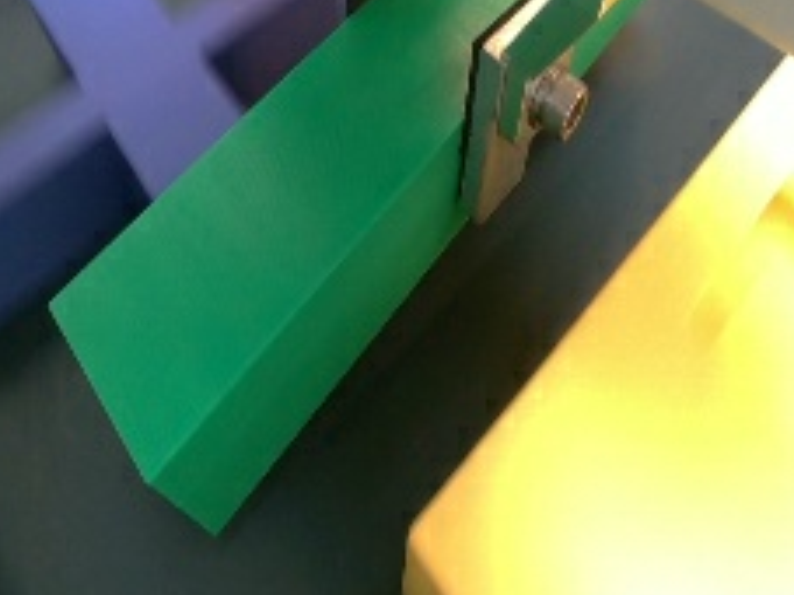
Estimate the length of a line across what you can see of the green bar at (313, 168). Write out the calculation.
True size ≈ 5.2 cm
Endpoints: (248, 116), (428, 260)
Size in the image = √((428 − 248)² + (260 − 116)²) = 231 px
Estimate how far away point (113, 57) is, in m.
0.164
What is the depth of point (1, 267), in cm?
15.3
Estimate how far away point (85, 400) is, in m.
0.151
